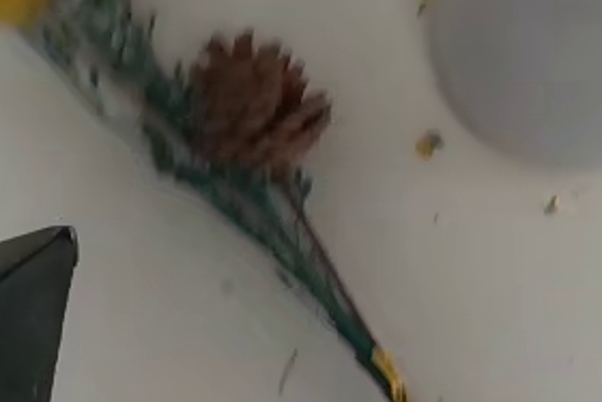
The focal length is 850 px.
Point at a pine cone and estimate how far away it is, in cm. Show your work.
Location: (252, 99)
Edge pixels: (191, 63), (310, 148)
Span in the image = √((310 − 191)² + (148 − 63)²) = 146 px
Physical span ≈ 4.1 cm
Distance = focal length × physical span ÷ span in the image = 850 × 4.1 ÷ 146 = 23.9 cm
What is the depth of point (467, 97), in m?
0.23
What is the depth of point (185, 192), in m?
0.25
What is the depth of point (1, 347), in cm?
7.8
